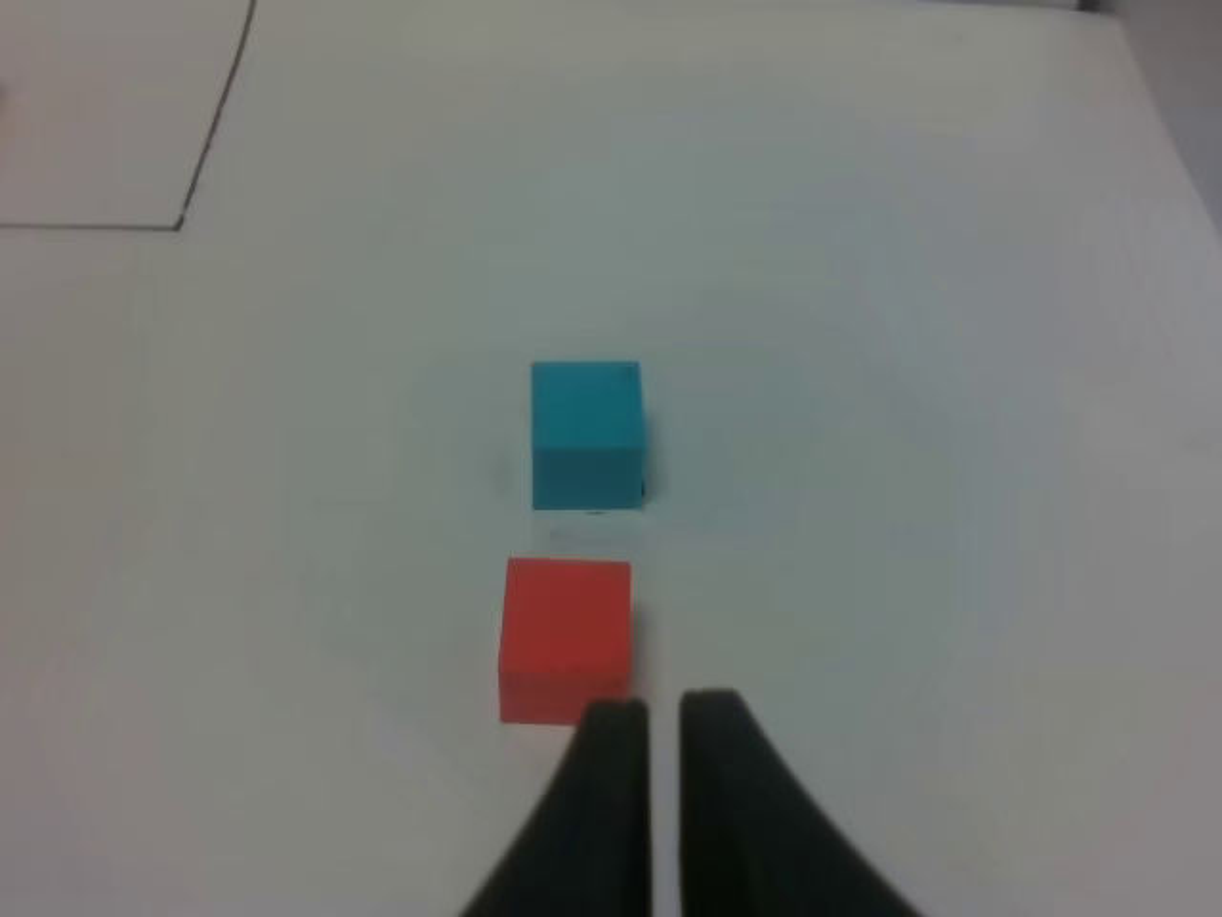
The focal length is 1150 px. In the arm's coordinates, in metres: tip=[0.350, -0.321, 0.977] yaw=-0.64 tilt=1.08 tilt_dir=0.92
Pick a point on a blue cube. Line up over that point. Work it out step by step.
Blue cube: pixel (585, 434)
Going straight down, the gripper lands: below the picture
Error right in the picture ~ -0.009 m
Error up in the picture ~ 0.219 m
Picture right, in the arm's axes = (cos(yaw), sin(yaw)) = (cos(-0.64), sin(-0.64)) = (0.802, -0.597)
Picture up, in the arm's axes = (-sin(yaw), cos(yaw)) = (0.597, 0.802)
Move = error right * picture right + error up * picture up = -0.009 * (0.802, -0.597) + 0.219 * (0.597, 0.802) = (0.124, 0.181) m
Target = tip + move = (0.350, -0.321) + (0.124, 0.181) = (0.474, -0.140) m
Length of the move = sqrt(0.124**2 + 0.181**2) = 0.219 m
Lined up before the move (within 0.02 m)? 0.219 >= 0.02, so no
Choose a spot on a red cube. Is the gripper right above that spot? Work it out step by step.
Red cube: pixel (566, 640)
Going straight down, the gripper lands: below the picture
Error right in the picture ~ -0.016 m
Error up in the picture ~ 0.135 m
Picture right, in the arm's axes = (cos(yaw), sin(yaw)) = (cos(-0.64), sin(-0.64)) = (0.802, -0.597)
Picture up, in the arm's axes = (-sin(yaw), cos(yaw)) = (0.597, 0.802)
Move = error right * picture right + error up * picture up = -0.016 * (0.802, -0.597) + 0.135 * (0.597, 0.802) = (0.068, 0.118) m
Target = tip + move = (0.350, -0.321) + (0.068, 0.118) = (0.418, -0.203) m
Length of the move = sqrt(0.068**2 + 0.118**2) = 0.136 m
Lined up (within 0.02 m)? 0.136 >= 0.02, so no
